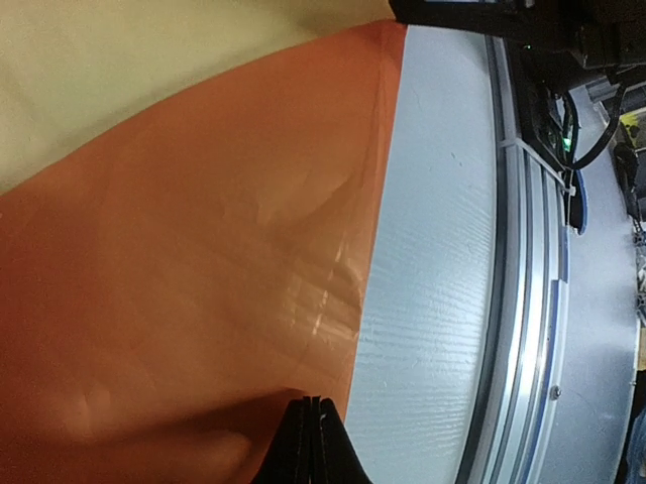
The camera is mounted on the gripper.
- What do the fingertips have to move, sideways, up/down and forward/back, to reach the paper at column 202, row 252?
- Approximately 3.4 cm left, 3.9 cm up and 2.6 cm forward.
- What lateral offset do the fingertips have to make up to be aligned with the aluminium rail at column 525, row 303?
- It comes to 13.3 cm right.
- How deep is the aluminium rail at column 525, row 303 relative to the fingertips, in the gripper's pointing direction?
- 8.9 cm from the fingertips.
